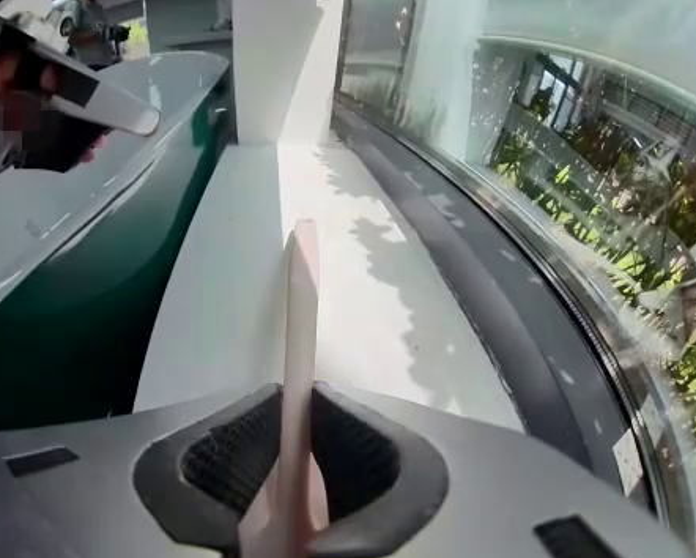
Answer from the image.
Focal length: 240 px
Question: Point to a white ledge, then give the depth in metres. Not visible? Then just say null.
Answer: x=235, y=237, 0.244 meters

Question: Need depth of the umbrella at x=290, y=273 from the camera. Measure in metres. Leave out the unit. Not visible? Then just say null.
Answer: null

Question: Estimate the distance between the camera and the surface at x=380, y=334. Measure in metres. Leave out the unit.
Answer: 0.202

